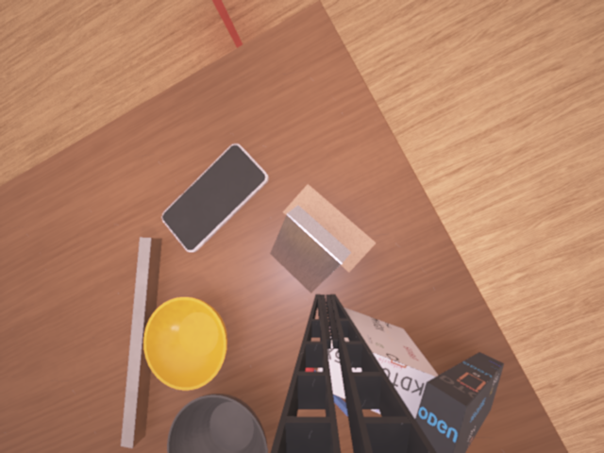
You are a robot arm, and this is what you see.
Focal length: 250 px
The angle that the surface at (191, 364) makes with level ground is 42°.
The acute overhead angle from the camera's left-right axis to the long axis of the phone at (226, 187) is 43°.
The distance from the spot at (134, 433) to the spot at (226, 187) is 0.327m.
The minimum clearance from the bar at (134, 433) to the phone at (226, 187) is 0.019m.
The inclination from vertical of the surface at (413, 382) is 90°.
